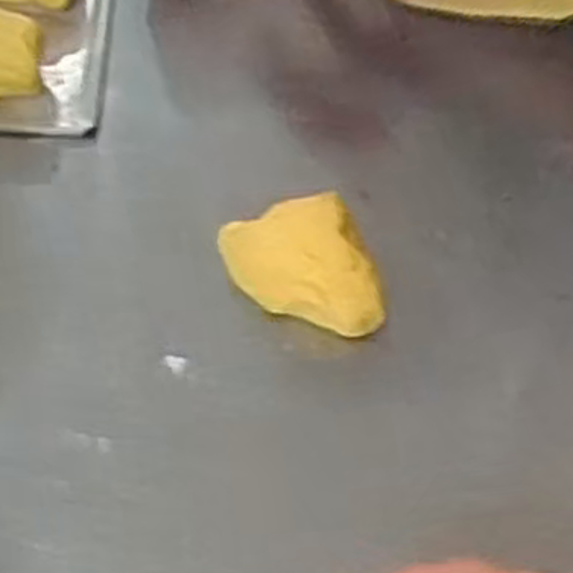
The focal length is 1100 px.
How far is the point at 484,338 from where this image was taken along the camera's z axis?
46.0 cm

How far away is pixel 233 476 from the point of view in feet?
1.359

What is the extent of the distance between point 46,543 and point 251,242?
0.142 meters

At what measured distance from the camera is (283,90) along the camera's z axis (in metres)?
0.519

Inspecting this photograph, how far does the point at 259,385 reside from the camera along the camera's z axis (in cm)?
43.6

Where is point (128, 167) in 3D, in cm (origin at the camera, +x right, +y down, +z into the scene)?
(-7.0, -5.2, 48.5)

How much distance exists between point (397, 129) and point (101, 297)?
16.1 centimetres

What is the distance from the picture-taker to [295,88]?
1.709 ft

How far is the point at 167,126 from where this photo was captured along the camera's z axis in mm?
498

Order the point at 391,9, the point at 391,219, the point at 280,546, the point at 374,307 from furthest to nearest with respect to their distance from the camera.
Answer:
the point at 391,9 → the point at 391,219 → the point at 374,307 → the point at 280,546

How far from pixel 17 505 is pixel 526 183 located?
0.260m

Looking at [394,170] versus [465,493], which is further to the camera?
[394,170]

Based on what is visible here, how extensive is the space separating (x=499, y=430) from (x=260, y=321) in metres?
0.103

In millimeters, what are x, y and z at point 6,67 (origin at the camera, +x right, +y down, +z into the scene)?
(-123, -96, 479)

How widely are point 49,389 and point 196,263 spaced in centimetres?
8.4

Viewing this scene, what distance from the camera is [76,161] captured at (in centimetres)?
48.7

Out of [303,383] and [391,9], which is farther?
[391,9]

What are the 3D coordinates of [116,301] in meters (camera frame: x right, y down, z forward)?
(-0.070, 0.006, 0.450)

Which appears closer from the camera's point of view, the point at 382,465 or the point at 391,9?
the point at 382,465

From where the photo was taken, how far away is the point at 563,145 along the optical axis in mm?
507

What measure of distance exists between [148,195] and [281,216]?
0.229 feet

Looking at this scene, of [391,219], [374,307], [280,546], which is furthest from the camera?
[391,219]

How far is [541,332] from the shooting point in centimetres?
46.4
